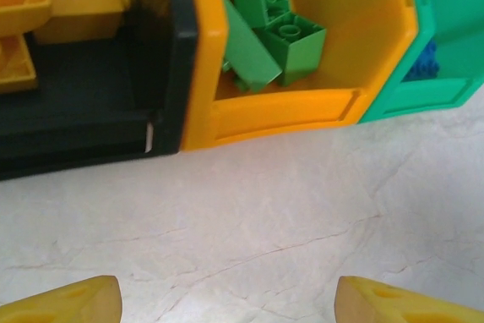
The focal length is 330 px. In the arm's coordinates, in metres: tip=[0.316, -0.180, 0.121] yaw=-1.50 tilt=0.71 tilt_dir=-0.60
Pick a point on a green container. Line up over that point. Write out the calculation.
Green container: pixel (462, 1)
Going straight down, the gripper lands at: (140, 247)
Offset right in the image ≈ 0.224 m
Offset up in the image ≈ 0.172 m
Image right, in the arm's axes = (cos(yaw), sin(yaw)) = (cos(-1.50), sin(-1.50)) = (0.071, -0.997)
Image up, in the arm's axes = (-sin(yaw), cos(yaw)) = (0.997, 0.071)
Move = offset right × image right + offset up × image up = 0.224 × (0.071, -0.997) + 0.172 × (0.997, 0.071) = (0.187, -0.211) m
New position = tip + move = (0.316, -0.180) + (0.187, -0.211) = (0.503, -0.391) m
Distance to move = √(0.187² + (-0.211)²) = 0.282 m
Lined up before moving (within 0.02 m)? 0.282 ≥ 0.02, so no
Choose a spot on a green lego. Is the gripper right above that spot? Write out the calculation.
Green lego: pixel (293, 39)
Going straight down, the gripper lands at: (140, 247)
Offset right in the image ≈ 0.083 m
Offset up in the image ≈ 0.122 m
Image right, in the arm's axes = (cos(yaw), sin(yaw)) = (cos(-1.50), sin(-1.50)) = (0.071, -0.997)
Image up, in the arm's axes = (-sin(yaw), cos(yaw)) = (0.997, 0.071)
Move = offset right × image right + offset up × image up = 0.083 × (0.071, -0.997) + 0.122 × (0.997, 0.071) = (0.128, -0.074) m
New position = tip + move = (0.316, -0.180) + (0.128, -0.074) = (0.444, -0.254) m
Distance to move = √(0.128² + (-0.074)²) = 0.148 m
Lined up (within 0.02 m)? 0.148 ≥ 0.02, so no
